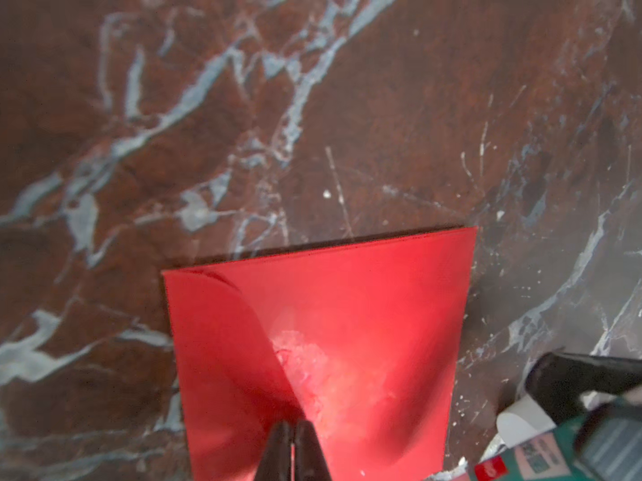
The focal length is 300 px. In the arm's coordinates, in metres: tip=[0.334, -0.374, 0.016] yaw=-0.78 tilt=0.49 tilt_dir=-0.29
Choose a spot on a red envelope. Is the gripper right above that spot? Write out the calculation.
Red envelope: pixel (319, 334)
Spot straight below the gripper: (286, 426)
Offset right in the image ≈ 0.011 m
Offset up in the image ≈ 0.030 m
Image right, in the arm's axes = (cos(yaw), sin(yaw)) = (cos(-0.78), sin(-0.78)) = (0.711, -0.703)
Image up, in the arm's axes = (-sin(yaw), cos(yaw)) = (0.703, 0.711)
Move = offset right × image right + offset up × image up = 0.011 × (0.711, -0.703) + 0.030 × (0.703, 0.711) = (0.029, 0.014) m
New position = tip + move = (0.334, -0.374) + (0.029, 0.014) = (0.363, -0.360) m
Length of the move = √(0.029² + 0.014²) = 0.032 m
Lined up (within 0.02 m)? 0.032 ≥ 0.02, so no
